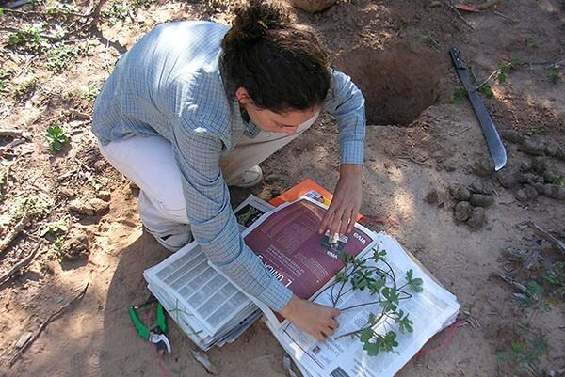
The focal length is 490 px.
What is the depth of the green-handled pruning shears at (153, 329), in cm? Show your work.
Edge pixels: (144, 301), (169, 353)
True span across the view: about 23.1 cm
Span in pixels = sqrt((169 - 144)^2 + (353 - 301)^2) = 58 px
Depth = focal length * true span / span in pixels = 490 * 23.1 / 58 = 195.2 cm
